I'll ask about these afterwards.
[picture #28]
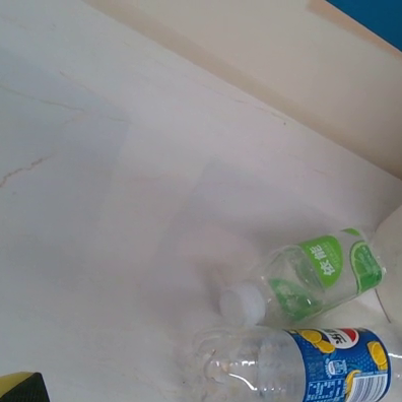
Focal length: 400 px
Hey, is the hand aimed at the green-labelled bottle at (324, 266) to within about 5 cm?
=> no
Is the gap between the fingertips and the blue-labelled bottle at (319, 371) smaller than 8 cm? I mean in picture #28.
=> no
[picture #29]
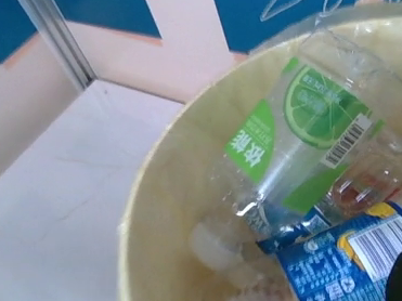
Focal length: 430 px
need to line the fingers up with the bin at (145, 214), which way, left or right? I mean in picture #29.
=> left
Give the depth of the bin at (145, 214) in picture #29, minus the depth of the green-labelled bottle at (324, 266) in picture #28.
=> -6.5 cm
